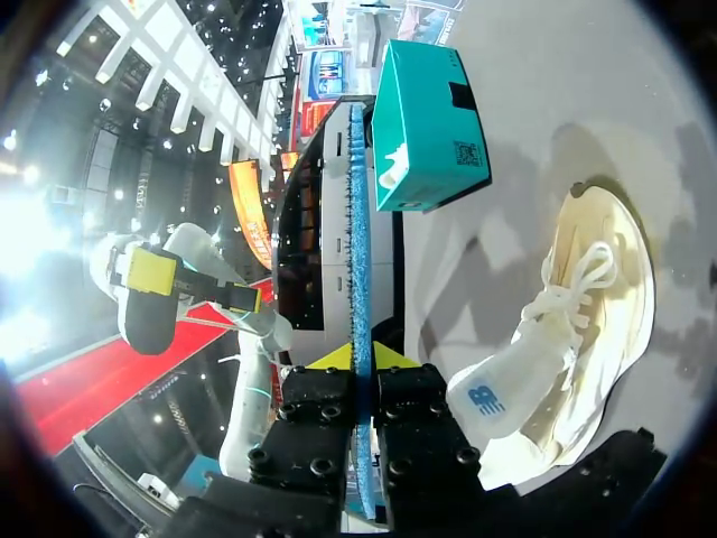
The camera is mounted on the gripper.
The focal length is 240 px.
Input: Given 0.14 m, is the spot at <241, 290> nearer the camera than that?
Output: Nope.
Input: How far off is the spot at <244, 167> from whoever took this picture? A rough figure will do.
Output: Roughly 5.6 m.
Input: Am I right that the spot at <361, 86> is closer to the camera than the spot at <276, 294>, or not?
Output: Nope.
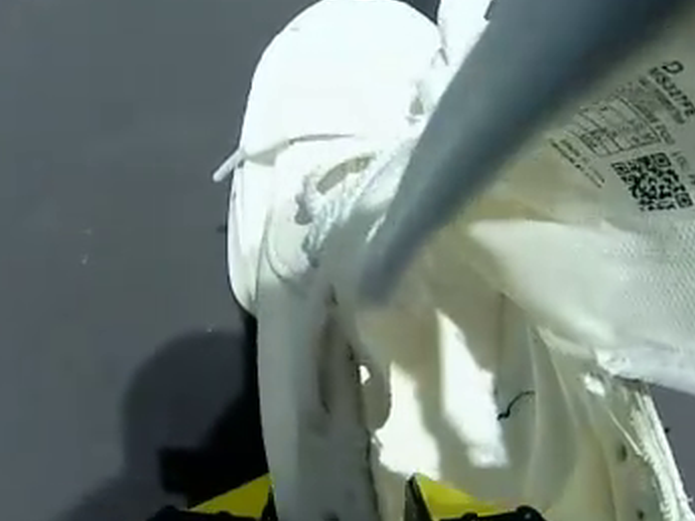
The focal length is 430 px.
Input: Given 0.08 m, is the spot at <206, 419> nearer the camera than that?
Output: Nope.
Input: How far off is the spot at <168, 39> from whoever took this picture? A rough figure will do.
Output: Roughly 0.2 m.
